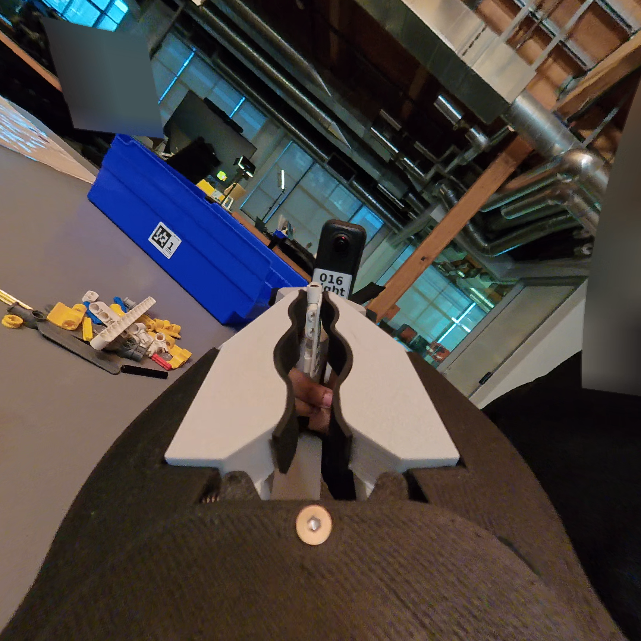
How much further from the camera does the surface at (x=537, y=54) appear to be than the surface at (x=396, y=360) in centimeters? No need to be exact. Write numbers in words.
two hundred thirty-nine centimetres
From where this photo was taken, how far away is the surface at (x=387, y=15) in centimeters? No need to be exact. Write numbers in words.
two hundred twenty-four centimetres
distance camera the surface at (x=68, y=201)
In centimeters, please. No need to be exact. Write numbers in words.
thirty-six centimetres
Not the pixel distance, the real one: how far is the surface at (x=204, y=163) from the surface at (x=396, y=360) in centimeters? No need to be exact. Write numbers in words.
two hundred fifty-six centimetres
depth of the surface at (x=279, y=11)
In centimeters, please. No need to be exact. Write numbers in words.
four hundred centimetres
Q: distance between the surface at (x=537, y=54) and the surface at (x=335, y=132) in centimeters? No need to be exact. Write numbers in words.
two hundred eighty-six centimetres
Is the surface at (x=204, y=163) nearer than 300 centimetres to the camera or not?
yes
